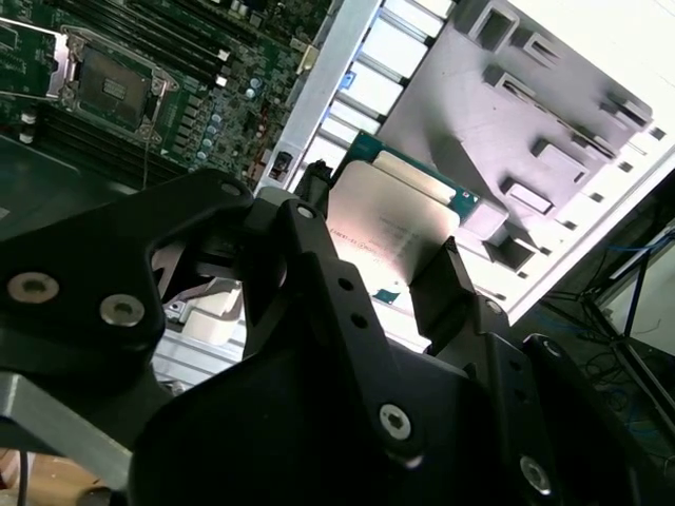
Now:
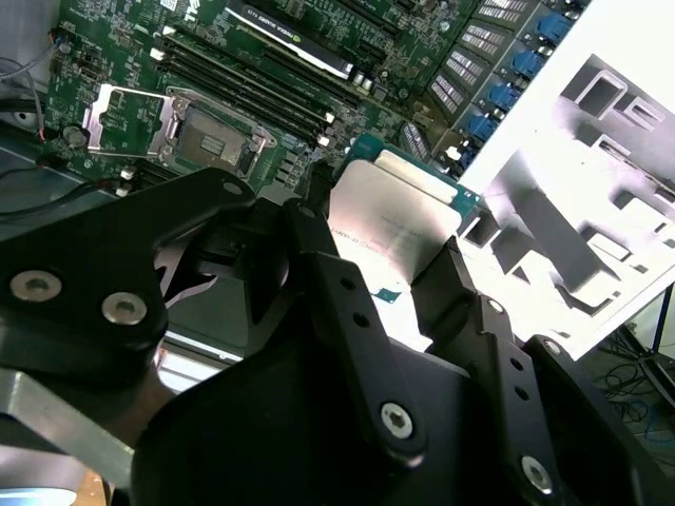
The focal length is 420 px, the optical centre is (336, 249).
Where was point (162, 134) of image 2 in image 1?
[61, 75]
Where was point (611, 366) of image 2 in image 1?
[590, 354]
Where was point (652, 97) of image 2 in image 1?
[552, 33]
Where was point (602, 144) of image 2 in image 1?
[506, 84]
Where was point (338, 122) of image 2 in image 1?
[236, 63]
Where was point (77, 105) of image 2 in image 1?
out of view
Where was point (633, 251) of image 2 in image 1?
[556, 203]
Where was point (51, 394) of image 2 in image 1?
on the gripper
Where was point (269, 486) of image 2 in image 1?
on the gripper
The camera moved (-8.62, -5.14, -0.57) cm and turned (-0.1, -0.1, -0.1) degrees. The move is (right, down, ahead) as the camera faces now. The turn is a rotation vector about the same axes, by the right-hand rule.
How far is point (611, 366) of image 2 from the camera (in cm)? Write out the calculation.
Same point in image 1: (590, 354)
Lens distortion: small
With the camera's turn undone = (590, 354) rotated by (0.1, 0.1, 0.1) degrees = (591, 354)
Parallax in x = 591 - 611 = -20 px
Pixels from centre = 591 - 336 = 255 px
Depth = (focal length * move right - pixels from centre * move ahead) / parallax = (420 * (-8.62) - 255 * (-0.57)) / (-20) = (-3620.4 - (-145.35)) / (-20) = -3475.05 / (-20) = 173.8 cm
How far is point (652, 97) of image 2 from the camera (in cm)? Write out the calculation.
Same point in image 1: (552, 33)
Lens distortion: small
With the camera's turn undone = (552, 33) rotated by (0.1, 0.1, 0.1) degrees = (554, 32)
Parallax in x = 554 - 652 = -98 px
Pixels from centre = 554 - 336 = 218 px
Depth = (focal length * move right - pixels from centre * move ahead) / parallax = (420 * (-8.62) - 218 * (-0.57)) / (-98) = (-3620.4 - (-124.26)) / (-98) = -3496.14 / (-98) = 35.7 cm
